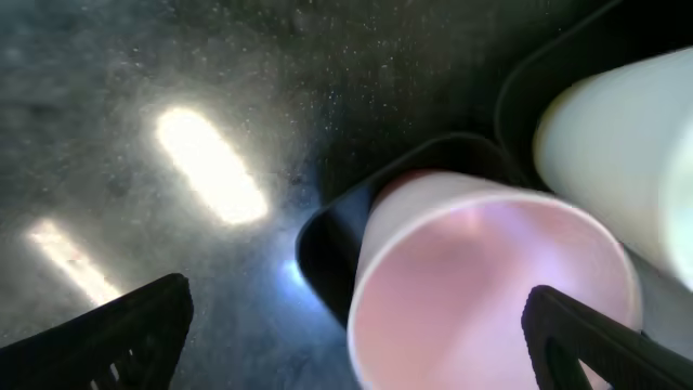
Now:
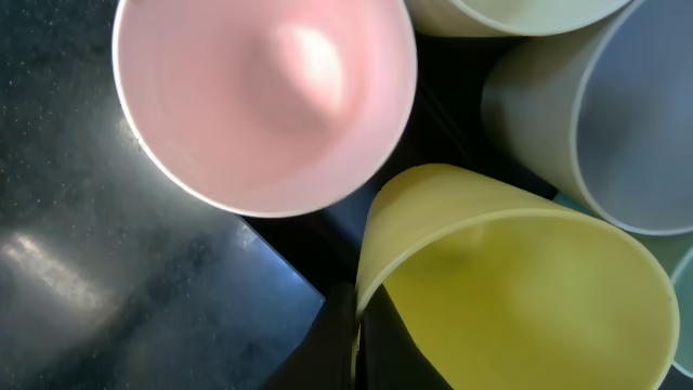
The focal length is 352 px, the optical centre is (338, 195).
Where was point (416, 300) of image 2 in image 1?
out of view
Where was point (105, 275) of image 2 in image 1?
[211, 374]
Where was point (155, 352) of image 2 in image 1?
out of view
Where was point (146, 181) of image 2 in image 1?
[268, 294]
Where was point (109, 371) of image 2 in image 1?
out of view
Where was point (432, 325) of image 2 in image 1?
out of view
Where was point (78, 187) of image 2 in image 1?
[202, 293]
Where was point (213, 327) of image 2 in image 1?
out of view
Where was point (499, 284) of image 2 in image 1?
out of view
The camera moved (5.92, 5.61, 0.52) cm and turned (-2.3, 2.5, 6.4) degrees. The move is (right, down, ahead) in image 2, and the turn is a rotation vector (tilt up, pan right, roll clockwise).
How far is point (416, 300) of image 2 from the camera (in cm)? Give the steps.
Same point in image 1: out of view, so can't triangulate
Depth by eye: about 14.3 cm
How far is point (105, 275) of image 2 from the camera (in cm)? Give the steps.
Same point in image 1: (211, 374)
Lens distortion: small
Corrected for the turn = (211, 374) rotated by (2.3, -2.5, -6.4) degrees = (216, 373)
Parallax in x = 216 - 105 = 111 px
Pixels from centre = 216 - 338 = -122 px
Depth = (focal length * move right - pixels from centre * move ahead) / parallax = (352 * 5.92 - (-122) * 0.52) / 111 = (2083.84 - (-63.44)) / 111 = 2147.28 / 111 = 19.3 cm
